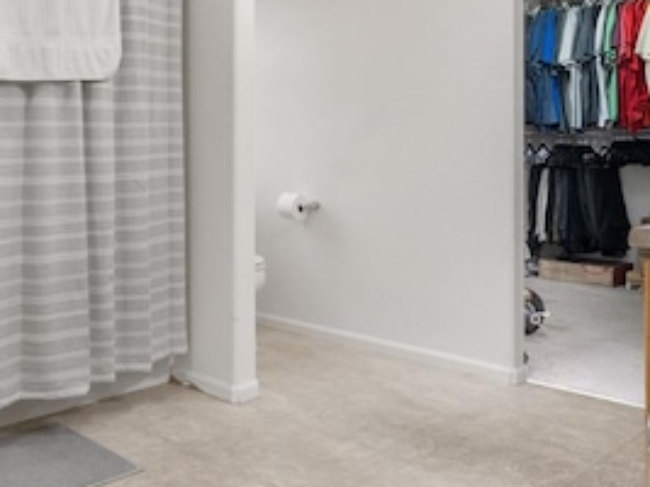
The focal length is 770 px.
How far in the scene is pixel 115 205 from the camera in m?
2.62

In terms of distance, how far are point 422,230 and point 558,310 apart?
1547 millimetres

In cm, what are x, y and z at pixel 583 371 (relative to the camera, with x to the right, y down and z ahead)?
(102, 50, 353)

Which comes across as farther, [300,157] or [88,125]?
[300,157]

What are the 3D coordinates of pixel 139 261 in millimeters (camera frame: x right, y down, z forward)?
(-659, 65, 2680)

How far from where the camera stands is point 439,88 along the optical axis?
3370 mm

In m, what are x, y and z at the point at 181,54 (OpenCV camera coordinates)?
(-0.55, -0.72, 2.84)

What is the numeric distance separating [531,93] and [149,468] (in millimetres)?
3714

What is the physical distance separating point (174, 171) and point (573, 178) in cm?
361

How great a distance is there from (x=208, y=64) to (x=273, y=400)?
1267mm

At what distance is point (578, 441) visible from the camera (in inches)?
109

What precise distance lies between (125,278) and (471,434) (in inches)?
49.3

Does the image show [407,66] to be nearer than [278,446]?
No

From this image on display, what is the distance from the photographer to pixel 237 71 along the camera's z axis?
2.74 m

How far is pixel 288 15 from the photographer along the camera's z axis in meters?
3.83

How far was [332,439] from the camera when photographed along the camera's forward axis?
2.62m

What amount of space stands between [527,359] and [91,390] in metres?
1.91

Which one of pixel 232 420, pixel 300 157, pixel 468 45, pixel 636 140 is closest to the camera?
pixel 232 420

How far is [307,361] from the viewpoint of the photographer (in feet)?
11.4

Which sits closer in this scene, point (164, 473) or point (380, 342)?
point (164, 473)

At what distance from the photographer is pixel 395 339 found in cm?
363

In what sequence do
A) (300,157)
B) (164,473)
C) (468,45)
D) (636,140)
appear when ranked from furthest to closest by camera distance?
(636,140)
(300,157)
(468,45)
(164,473)

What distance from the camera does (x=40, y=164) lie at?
2.32 m
